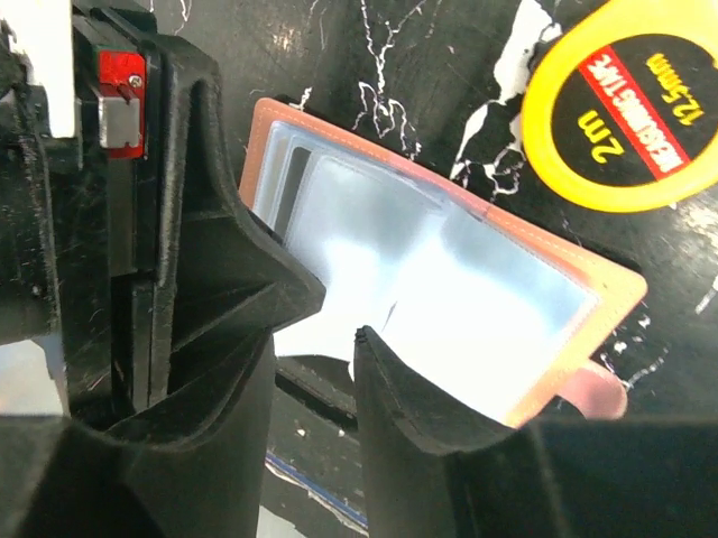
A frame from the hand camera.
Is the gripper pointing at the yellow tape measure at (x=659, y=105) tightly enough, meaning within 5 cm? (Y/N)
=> N.
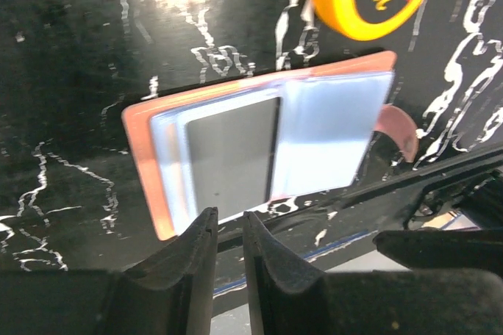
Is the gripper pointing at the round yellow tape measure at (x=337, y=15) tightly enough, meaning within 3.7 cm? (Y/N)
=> N.
